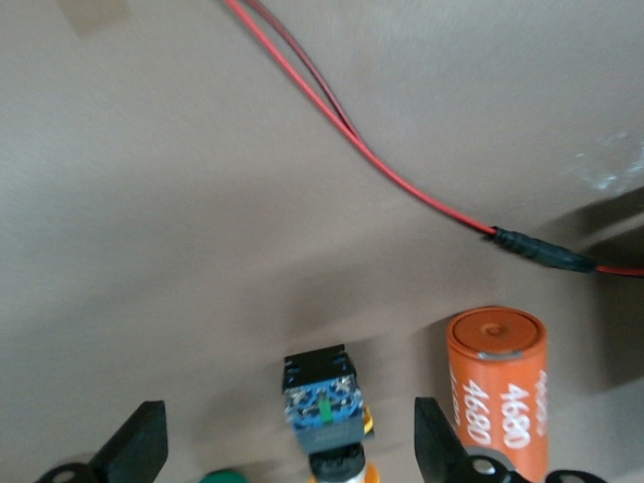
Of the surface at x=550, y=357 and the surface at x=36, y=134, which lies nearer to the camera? surface at x=36, y=134
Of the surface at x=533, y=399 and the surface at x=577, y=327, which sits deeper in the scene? surface at x=577, y=327
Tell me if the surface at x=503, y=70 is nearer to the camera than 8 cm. Nope
